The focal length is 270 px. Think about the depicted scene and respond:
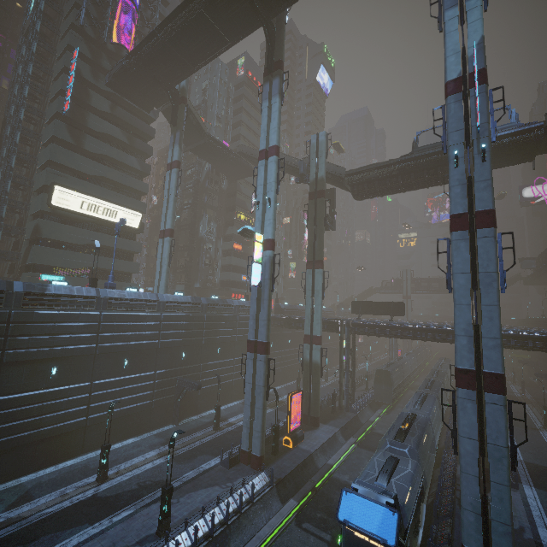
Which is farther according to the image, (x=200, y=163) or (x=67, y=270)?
(x=200, y=163)

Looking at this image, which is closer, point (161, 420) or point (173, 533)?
point (173, 533)

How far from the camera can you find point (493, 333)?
14789 millimetres

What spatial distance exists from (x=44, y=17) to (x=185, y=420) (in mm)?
55522

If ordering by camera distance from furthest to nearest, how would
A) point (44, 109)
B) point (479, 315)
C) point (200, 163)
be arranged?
point (200, 163)
point (44, 109)
point (479, 315)

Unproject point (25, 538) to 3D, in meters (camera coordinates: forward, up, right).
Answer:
(14.80, -14.36, -13.43)

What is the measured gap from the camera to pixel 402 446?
20672mm

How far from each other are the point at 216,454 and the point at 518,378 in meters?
74.3

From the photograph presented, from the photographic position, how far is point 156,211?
192ft

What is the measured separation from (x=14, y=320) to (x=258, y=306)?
18.0 meters

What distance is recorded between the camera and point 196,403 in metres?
32.8

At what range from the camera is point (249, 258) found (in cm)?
5725

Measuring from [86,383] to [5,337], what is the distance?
6935mm

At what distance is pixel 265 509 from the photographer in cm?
1872

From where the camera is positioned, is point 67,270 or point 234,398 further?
point 234,398

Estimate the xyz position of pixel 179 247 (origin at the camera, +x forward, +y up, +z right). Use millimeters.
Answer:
(50156, 4781, -17163)

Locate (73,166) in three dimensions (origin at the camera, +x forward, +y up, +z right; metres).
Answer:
(33.19, 13.02, -24.22)

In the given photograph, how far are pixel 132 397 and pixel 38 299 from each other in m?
12.1

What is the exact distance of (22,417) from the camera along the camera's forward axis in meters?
19.9

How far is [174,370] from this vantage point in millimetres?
30375

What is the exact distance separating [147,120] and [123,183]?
12.3 m

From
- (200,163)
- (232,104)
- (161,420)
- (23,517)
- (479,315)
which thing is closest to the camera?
(23,517)

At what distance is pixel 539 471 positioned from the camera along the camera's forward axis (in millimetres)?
24141
